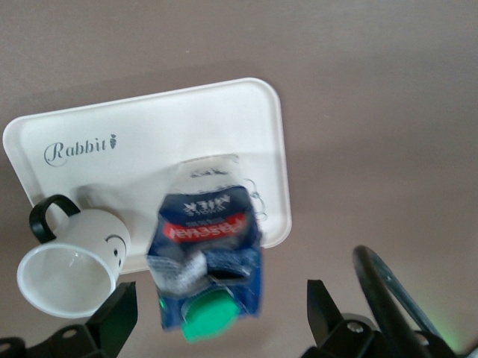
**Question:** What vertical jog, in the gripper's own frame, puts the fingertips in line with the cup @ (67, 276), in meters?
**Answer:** For the arm to point straight at the cup @ (67, 276), its up/down shift in the gripper frame is 0.074 meters down.

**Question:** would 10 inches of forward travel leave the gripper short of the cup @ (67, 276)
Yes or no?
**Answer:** no

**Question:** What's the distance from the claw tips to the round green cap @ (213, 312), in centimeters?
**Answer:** I'd put it at 2.0 centimeters.

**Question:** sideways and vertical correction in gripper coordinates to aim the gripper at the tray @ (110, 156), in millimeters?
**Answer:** Go 141 millimeters to the left and 67 millimeters up.

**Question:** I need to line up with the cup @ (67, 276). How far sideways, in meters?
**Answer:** From here, 0.192 meters to the left.

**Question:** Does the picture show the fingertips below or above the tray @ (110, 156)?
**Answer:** The fingertips appear below the tray @ (110, 156) in the picture.

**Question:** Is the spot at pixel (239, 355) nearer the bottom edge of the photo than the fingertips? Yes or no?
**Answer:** Yes.

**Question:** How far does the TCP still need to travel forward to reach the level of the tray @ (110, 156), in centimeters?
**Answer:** 18.4 centimeters more.

